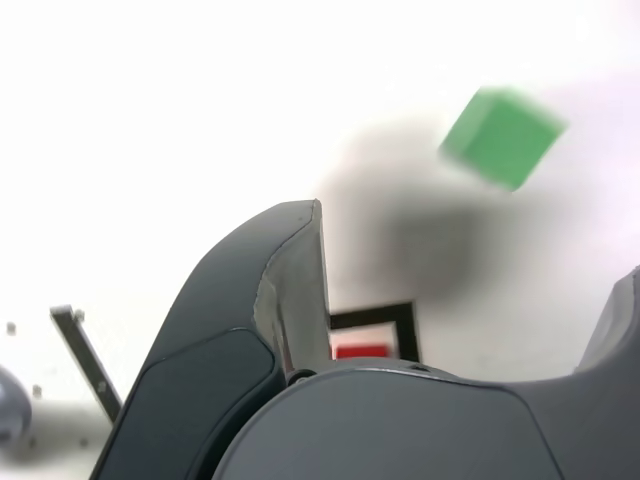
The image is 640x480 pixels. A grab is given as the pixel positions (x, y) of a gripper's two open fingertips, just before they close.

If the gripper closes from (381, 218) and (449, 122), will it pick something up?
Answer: No

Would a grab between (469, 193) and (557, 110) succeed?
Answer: Yes

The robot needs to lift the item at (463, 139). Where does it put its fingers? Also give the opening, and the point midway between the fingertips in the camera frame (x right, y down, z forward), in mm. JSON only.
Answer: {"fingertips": [[466, 183], [514, 85]], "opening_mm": 60, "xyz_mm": [102, -61, 230]}

